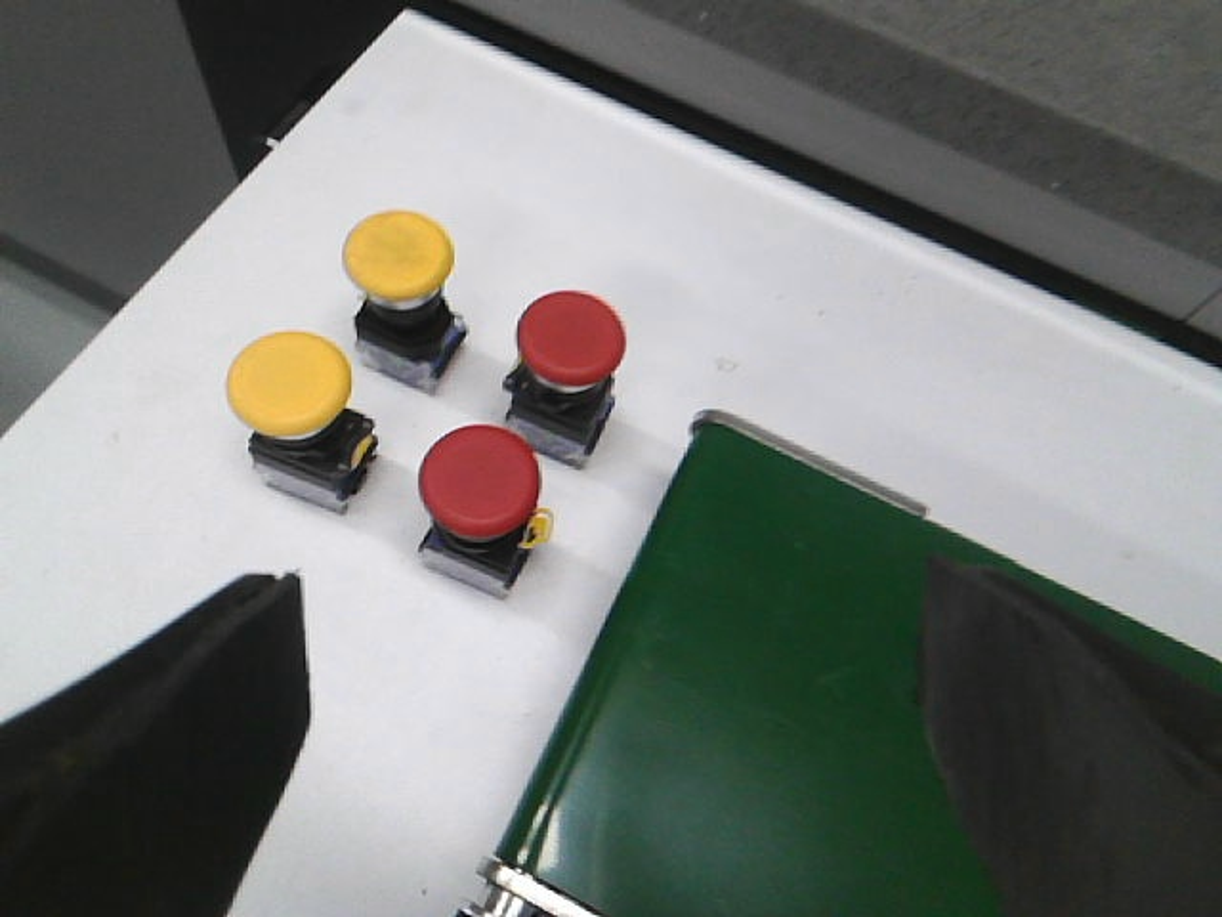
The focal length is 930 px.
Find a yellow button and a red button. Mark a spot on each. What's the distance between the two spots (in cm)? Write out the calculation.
Yellow button: pixel (291, 381), depth ≈ 29.7 cm
Red button: pixel (482, 469), depth ≈ 29.2 cm
Offset across the image ≈ 6.7 cm
Depth offset = 29.7 - 29.2 = 0.5 cm
Total distance = √(offset across the image² + depth offset²) = √(6.7² + 0.5²) = 6.7 cm
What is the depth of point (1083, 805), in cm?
7.9
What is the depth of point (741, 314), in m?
0.42
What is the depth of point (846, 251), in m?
0.45
